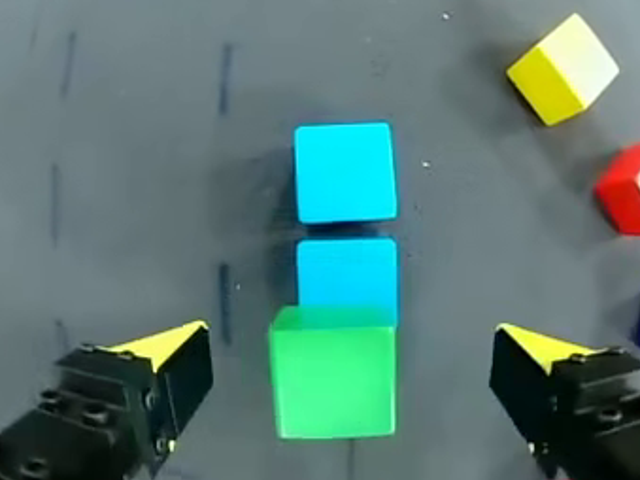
camera-nearest of the yellow cube at <569, 67> and the green cube at <329, 350>:
the green cube
object width the blue cube at <342, 161>:
30 mm
